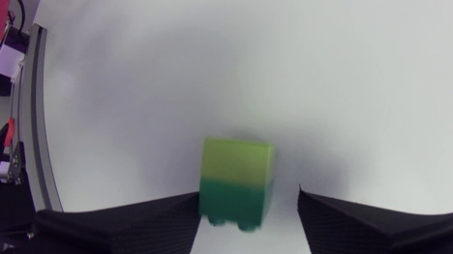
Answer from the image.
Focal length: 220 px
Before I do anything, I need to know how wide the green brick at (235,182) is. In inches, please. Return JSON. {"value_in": 1.3}
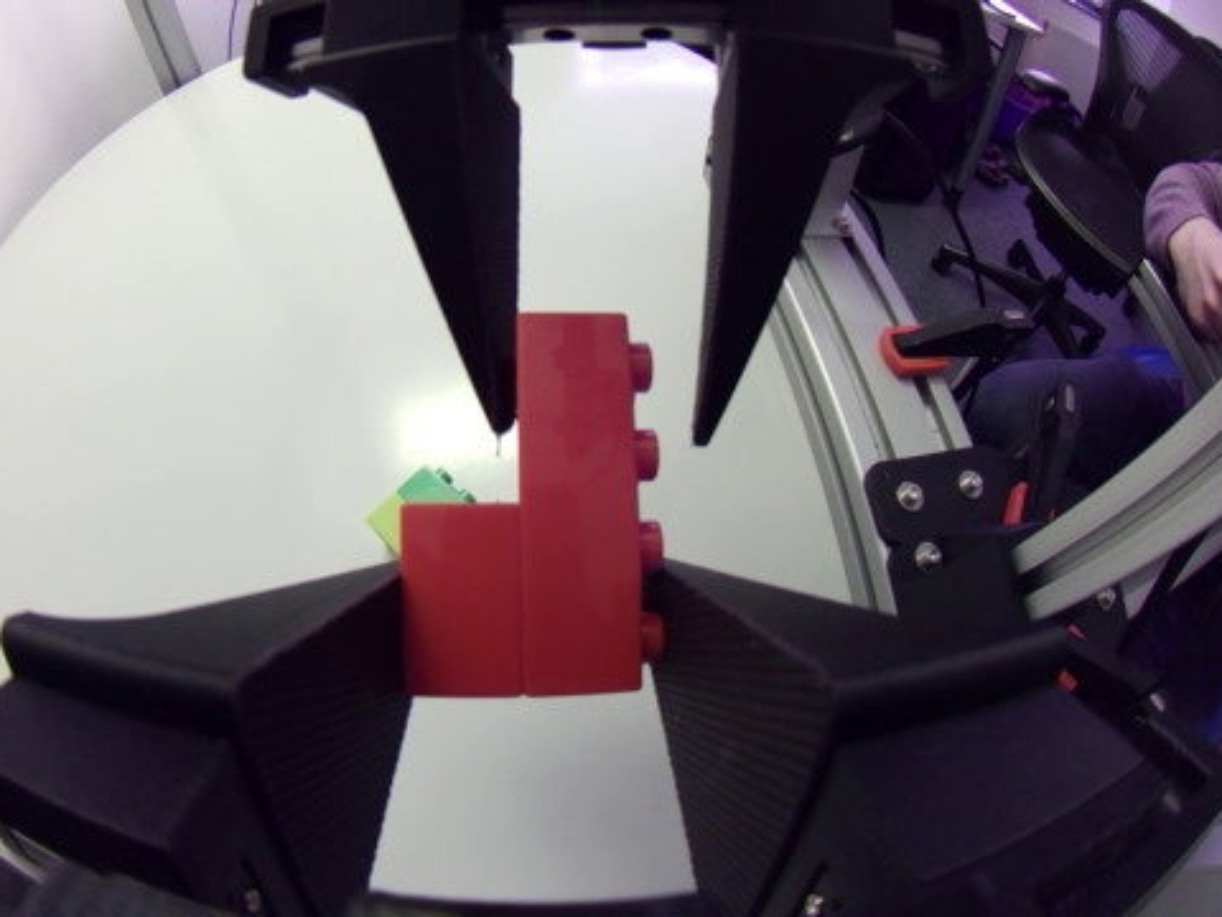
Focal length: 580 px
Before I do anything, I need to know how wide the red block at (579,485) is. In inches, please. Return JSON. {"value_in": 0.7}
